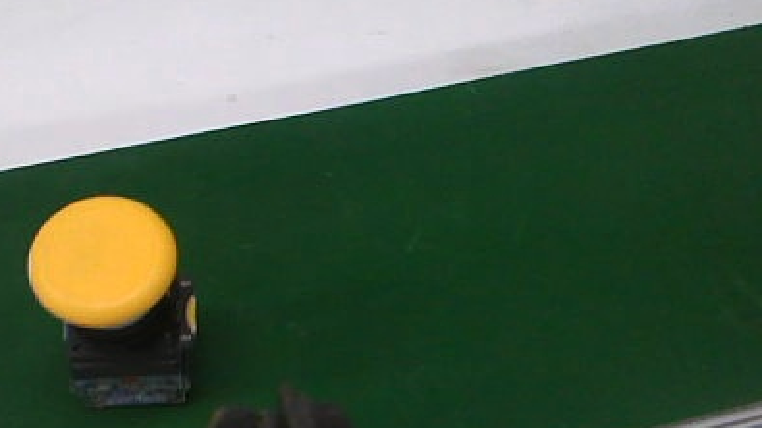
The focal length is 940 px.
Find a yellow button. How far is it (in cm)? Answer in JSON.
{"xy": [105, 251], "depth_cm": 24.6}
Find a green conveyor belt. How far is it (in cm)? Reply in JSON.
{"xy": [554, 257], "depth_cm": 32.7}
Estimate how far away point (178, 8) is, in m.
0.474
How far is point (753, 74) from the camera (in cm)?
36.5
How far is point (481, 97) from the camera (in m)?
0.360
